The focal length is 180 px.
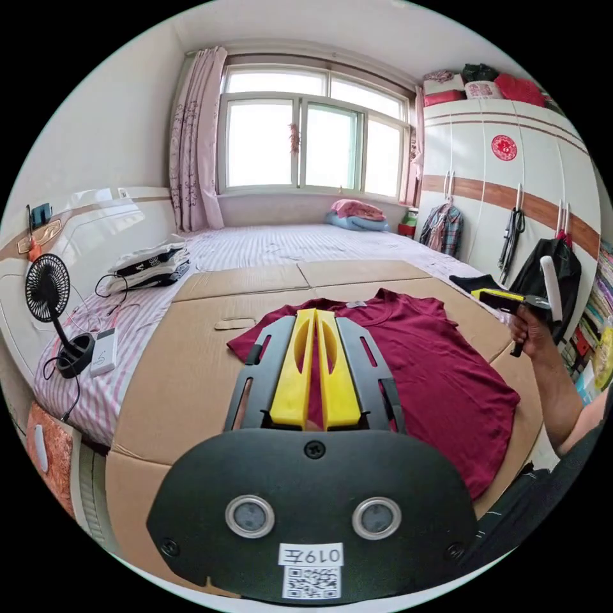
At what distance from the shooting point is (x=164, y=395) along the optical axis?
0.318 metres

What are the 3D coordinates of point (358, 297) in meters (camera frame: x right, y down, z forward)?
(0.211, -0.058, 0.730)

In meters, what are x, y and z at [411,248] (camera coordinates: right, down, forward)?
(1.143, -0.695, 1.727)

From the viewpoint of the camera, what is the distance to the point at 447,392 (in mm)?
347

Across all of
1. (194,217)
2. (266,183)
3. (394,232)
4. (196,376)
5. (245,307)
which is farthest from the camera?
(394,232)

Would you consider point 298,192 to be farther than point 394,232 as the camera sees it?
No

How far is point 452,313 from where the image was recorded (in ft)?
2.145

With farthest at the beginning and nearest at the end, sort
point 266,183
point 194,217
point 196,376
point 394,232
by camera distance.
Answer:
point 394,232 → point 266,183 → point 194,217 → point 196,376

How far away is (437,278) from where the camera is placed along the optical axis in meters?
0.994

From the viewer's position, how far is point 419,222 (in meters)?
2.716

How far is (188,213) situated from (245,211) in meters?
0.825

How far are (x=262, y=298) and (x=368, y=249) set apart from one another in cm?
119.6

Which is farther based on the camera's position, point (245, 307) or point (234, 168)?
point (234, 168)

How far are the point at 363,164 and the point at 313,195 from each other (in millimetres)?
1289

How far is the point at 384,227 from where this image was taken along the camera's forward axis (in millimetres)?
2394

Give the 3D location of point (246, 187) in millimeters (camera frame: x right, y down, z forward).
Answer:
(-964, -1955, 2364)

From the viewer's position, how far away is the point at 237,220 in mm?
2324

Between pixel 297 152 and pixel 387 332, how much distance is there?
3138 mm

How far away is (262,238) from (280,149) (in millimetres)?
1880

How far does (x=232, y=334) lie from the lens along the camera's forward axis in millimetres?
516

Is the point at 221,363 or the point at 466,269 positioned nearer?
the point at 221,363

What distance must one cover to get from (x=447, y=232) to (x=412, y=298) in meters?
2.459

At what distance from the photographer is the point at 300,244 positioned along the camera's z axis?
4.946 ft
